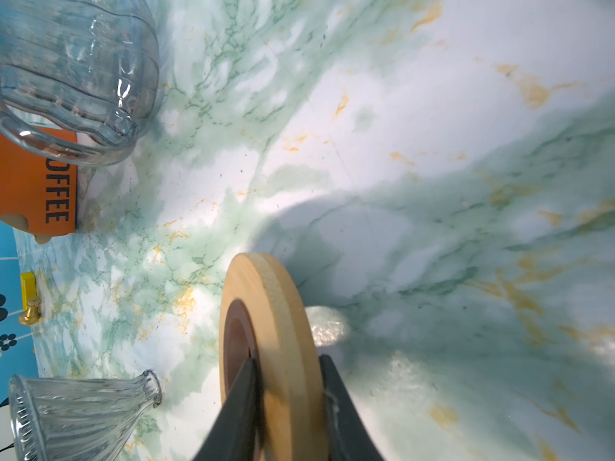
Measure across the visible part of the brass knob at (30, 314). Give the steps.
Actual span ~ 5.3 cm
Edge pixels: (25, 325), (39, 297)
Span in the image = sqrt((39 - 25)**2 + (325 - 297)**2) = 31 px
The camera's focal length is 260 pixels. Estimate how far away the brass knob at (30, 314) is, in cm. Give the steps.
Distance = focal length * actual span / span in the image = 260 * 5.3 / 31 = 44.5 cm
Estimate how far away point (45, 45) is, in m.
0.135
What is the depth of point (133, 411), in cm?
20.8
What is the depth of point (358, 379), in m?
0.118
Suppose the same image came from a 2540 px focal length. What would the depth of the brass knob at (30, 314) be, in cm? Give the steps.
Distance = focal length * actual span / span in the image = 2540 * 5.3 / 31 = 434.3 cm
